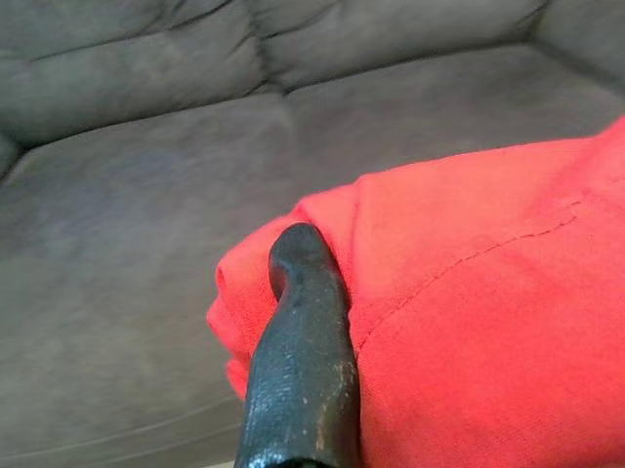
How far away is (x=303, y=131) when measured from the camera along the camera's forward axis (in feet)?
1.926

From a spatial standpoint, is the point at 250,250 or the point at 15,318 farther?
the point at 15,318

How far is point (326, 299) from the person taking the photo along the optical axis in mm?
62

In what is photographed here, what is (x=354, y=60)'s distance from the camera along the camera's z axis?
675 mm

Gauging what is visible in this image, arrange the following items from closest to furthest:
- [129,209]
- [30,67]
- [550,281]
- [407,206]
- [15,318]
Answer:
[550,281], [407,206], [15,318], [129,209], [30,67]

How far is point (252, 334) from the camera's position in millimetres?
95

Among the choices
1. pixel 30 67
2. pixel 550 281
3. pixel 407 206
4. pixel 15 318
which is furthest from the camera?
pixel 30 67

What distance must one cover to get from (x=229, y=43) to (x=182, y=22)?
3.05 inches

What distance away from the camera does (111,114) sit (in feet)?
2.139

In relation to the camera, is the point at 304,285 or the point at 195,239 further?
the point at 195,239

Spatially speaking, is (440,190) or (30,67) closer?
(440,190)

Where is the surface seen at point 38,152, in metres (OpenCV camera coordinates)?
(-0.452, -0.131, 0.640)

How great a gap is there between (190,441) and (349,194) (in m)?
0.395

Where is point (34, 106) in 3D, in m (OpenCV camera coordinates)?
(-0.450, -0.201, 0.628)

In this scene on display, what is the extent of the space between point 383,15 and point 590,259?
0.693 metres

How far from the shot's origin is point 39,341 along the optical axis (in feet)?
1.269

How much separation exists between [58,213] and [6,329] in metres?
0.156

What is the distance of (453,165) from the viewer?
3.80 inches

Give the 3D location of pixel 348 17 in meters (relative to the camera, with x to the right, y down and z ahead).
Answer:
(0.051, -0.354, 0.648)

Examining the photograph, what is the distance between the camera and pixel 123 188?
1.669 ft

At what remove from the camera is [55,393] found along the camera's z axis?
0.372 meters

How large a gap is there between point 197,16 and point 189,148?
23.2cm
